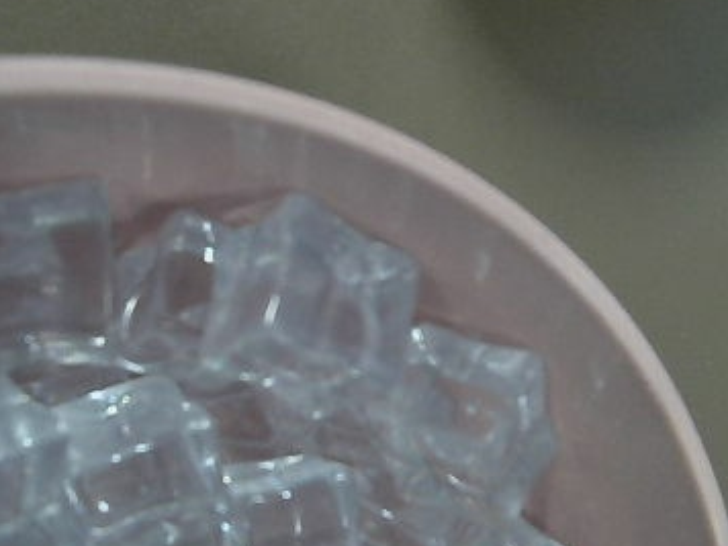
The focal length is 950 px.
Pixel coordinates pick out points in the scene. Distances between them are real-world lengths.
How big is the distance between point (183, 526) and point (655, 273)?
0.170m

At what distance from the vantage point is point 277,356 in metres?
0.142

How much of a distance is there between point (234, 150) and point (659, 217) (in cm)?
18.7

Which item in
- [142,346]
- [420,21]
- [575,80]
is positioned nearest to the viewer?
[142,346]

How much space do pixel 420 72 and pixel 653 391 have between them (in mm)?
116

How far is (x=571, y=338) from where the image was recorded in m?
0.135

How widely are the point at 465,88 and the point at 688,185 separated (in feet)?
0.267

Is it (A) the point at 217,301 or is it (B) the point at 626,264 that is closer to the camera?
(A) the point at 217,301

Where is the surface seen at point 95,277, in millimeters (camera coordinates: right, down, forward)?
(-38, 1, 133)

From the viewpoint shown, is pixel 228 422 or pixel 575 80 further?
pixel 575 80

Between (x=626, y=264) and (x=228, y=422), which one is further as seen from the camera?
(x=626, y=264)

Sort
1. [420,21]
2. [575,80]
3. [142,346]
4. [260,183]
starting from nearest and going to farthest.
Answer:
[260,183], [142,346], [420,21], [575,80]

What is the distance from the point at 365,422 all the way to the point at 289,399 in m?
0.013

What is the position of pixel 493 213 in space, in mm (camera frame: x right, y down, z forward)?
(16, -7, 117)

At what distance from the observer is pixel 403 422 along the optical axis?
0.494 ft

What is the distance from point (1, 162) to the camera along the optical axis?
0.359ft

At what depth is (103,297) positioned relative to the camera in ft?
0.444

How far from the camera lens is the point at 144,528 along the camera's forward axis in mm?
145

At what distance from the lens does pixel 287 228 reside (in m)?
0.128

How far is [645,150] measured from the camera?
265mm

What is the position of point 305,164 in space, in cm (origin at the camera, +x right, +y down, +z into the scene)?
(-0.7, -1.3, 11.3)

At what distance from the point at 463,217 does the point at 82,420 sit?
6.4 centimetres

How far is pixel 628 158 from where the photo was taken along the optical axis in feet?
0.861
